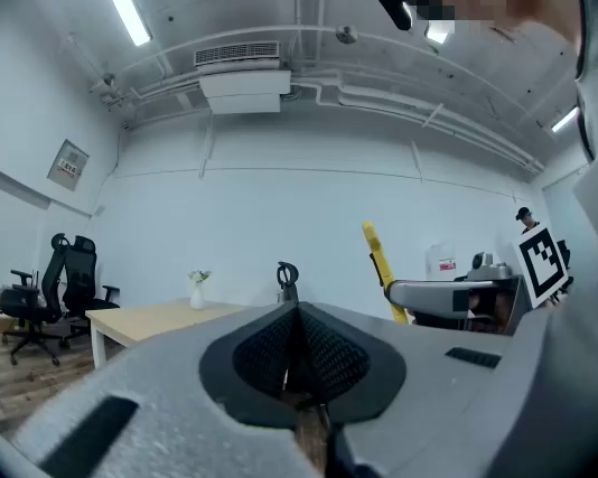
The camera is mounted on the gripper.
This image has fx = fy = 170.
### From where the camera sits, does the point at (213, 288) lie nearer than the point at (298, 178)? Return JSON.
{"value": true}

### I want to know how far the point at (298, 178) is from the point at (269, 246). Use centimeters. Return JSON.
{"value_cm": 78}

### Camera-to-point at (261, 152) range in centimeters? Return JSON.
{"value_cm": 177}

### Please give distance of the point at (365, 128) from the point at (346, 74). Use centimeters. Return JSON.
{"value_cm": 74}

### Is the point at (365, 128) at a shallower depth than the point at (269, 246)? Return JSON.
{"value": false}

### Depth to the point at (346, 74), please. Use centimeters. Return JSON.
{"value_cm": 134}

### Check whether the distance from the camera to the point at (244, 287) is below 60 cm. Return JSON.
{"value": false}

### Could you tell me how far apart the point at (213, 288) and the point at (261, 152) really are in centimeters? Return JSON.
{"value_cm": 155}

